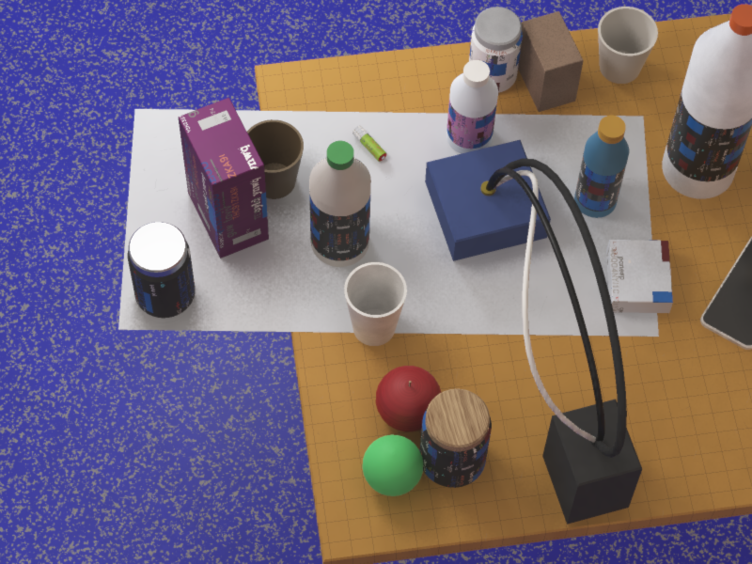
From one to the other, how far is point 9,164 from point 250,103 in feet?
1.33

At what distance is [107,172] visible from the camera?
3.17 m

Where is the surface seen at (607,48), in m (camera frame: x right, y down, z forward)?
(0.278, -0.281, 2.356)

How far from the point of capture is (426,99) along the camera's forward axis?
7.900ft

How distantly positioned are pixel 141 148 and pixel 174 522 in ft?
2.42

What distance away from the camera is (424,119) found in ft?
7.85

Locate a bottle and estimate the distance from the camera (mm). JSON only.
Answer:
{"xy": [339, 207], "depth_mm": 2173}

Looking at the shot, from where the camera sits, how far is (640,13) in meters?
2.38

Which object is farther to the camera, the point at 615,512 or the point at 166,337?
the point at 166,337

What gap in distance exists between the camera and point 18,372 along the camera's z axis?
118.24 inches

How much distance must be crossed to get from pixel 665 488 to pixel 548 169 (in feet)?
1.24

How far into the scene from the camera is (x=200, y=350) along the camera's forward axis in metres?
3.03

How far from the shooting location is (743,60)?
6.962 feet

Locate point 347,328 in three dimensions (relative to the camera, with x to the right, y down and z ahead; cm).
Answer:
(-3.3, 5.4, 225.7)

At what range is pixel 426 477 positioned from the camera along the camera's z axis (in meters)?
2.17

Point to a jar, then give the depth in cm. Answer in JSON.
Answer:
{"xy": [497, 44], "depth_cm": 232.1}

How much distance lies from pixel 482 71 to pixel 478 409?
0.41 metres

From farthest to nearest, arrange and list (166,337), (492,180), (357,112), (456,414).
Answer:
(166,337) → (357,112) → (492,180) → (456,414)

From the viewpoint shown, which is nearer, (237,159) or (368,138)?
(237,159)
